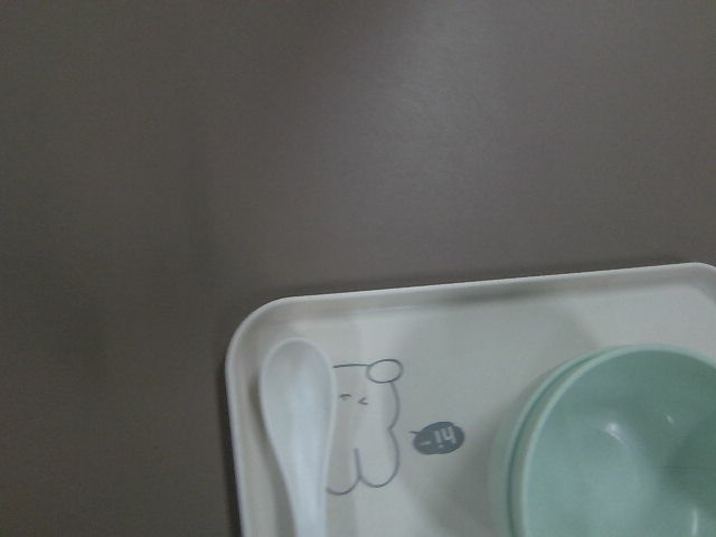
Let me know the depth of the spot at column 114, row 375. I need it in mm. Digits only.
248
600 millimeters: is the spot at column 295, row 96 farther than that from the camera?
No.
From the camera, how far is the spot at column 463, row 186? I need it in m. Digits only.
0.303
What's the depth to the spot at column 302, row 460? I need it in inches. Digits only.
9.5
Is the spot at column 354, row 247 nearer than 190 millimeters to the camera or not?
No.
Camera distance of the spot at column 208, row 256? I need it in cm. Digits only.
26.8
